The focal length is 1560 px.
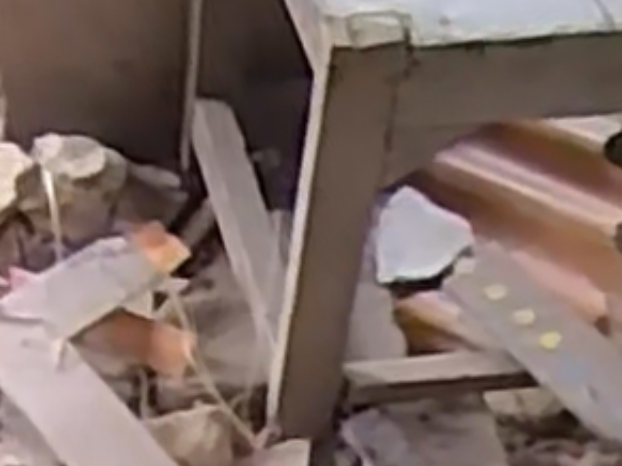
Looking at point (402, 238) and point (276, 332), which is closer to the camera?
point (276, 332)

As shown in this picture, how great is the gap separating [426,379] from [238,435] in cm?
15.5

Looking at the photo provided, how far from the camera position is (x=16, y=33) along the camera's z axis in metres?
1.355

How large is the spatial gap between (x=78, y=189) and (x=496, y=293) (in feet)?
1.253

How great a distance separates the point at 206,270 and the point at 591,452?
368mm

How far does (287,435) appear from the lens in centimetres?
124.3

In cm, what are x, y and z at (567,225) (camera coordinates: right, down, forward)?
(23.0, -0.7, 143.3)

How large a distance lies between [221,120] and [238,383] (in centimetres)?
26.8

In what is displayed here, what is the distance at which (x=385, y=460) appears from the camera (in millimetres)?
1187

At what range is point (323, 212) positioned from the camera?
109.8 centimetres

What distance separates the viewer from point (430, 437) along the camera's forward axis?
1238mm

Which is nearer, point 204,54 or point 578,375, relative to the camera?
point 578,375

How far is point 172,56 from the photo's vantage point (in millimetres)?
1307

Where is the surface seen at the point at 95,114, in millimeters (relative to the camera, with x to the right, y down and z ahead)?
(-195, -107, 1403)

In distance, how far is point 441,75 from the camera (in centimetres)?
97.1

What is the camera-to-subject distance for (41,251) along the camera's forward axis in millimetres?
1407

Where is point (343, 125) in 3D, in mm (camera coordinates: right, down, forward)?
(21, -70, 1017)

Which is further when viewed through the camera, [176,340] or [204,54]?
[204,54]

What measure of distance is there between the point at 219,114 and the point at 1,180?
0.212 meters

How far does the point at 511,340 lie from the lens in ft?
4.117

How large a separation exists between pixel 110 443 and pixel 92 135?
1.140 feet
